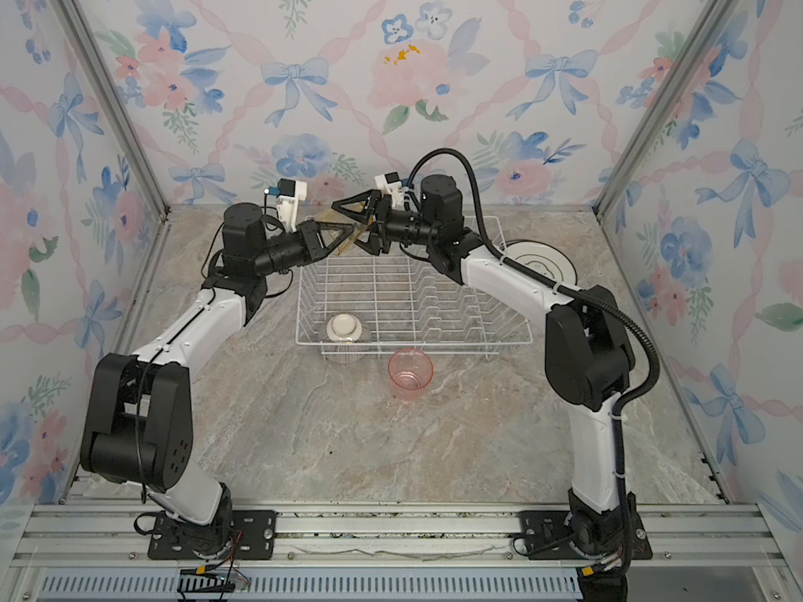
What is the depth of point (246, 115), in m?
1.06
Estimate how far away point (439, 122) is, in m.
1.07
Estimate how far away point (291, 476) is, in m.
0.82
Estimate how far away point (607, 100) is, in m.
1.03
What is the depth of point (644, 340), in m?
0.50
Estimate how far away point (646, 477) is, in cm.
81.6
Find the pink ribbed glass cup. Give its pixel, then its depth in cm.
(413, 372), 92.9 cm
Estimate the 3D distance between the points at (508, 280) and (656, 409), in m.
0.52
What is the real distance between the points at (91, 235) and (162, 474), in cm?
67.5
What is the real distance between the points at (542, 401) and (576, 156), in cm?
61.2
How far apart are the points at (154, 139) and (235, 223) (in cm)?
58.8
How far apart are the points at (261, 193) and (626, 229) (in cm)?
95.1
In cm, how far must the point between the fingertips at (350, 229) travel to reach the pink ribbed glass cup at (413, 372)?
33.1
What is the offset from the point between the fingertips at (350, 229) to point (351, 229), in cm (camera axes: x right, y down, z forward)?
0.2, 0.1, -1.1
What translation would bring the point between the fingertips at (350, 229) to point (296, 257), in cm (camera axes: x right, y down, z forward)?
-8.6, 5.0, -6.4
